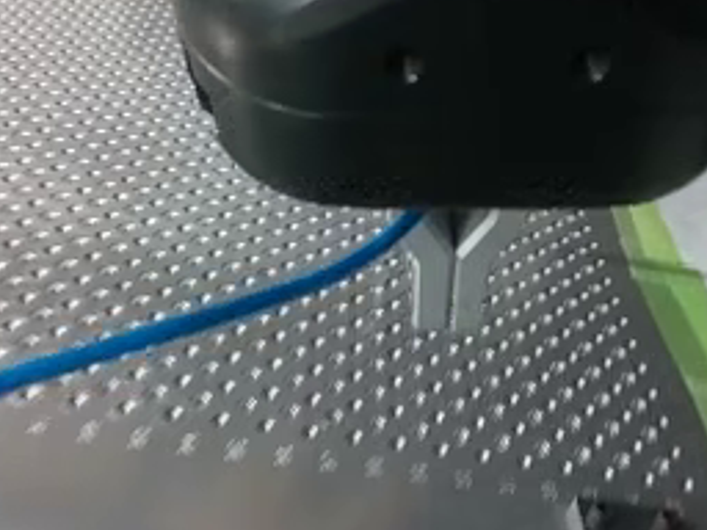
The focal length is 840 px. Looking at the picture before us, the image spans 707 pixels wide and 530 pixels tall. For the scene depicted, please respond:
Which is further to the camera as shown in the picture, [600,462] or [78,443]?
[600,462]

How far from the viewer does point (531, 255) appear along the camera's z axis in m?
0.531

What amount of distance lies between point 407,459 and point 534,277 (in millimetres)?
185

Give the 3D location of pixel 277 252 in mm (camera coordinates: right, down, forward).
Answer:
(-43, -7, 480)

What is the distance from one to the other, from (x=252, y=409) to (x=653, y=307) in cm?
26.7

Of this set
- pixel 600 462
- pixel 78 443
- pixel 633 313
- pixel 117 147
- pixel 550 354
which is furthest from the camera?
pixel 117 147

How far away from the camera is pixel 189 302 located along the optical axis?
16.85 inches

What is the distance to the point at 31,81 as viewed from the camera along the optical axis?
1.917 ft

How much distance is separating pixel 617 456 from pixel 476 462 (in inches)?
2.96

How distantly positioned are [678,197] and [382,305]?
1.039 feet

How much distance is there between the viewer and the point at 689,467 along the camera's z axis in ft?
1.314

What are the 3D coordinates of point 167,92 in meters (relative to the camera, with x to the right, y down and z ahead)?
(-0.134, -0.124, 0.613)

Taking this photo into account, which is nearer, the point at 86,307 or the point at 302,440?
the point at 302,440

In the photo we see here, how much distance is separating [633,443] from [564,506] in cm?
6.4

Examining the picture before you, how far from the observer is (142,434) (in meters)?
0.353

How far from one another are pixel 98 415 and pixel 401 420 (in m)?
0.134

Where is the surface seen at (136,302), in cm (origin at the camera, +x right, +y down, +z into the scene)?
(-10.8, 1.9, 42.3)

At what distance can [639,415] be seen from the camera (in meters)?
0.424

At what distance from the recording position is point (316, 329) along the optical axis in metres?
0.429

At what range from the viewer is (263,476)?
1.141ft

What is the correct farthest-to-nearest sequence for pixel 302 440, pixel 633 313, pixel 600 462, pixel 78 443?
1. pixel 633 313
2. pixel 600 462
3. pixel 302 440
4. pixel 78 443

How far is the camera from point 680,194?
660mm

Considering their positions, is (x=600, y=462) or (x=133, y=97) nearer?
(x=600, y=462)
